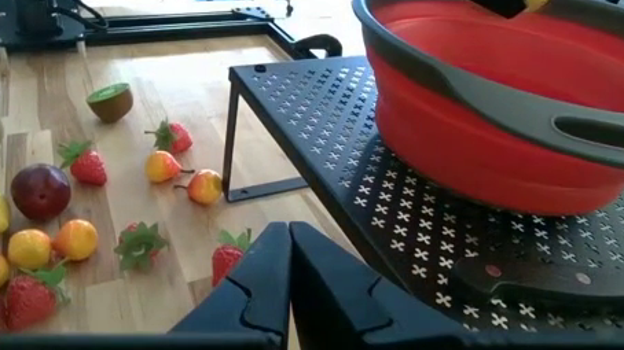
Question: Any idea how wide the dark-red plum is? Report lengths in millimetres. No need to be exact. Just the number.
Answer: 45

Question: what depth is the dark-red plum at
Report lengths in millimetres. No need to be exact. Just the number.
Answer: 365

